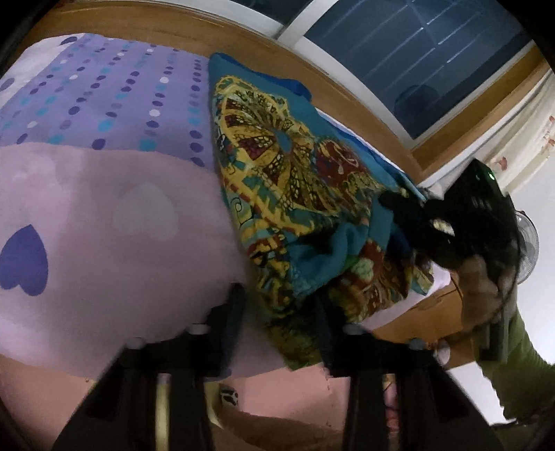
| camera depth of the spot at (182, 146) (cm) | 16 |
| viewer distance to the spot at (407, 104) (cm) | 58 |
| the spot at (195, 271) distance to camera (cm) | 12 |
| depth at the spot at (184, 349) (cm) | 7 |
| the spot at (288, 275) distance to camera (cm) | 12 |
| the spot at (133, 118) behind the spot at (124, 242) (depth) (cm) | 4 |
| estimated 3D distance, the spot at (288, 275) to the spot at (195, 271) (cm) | 5 |
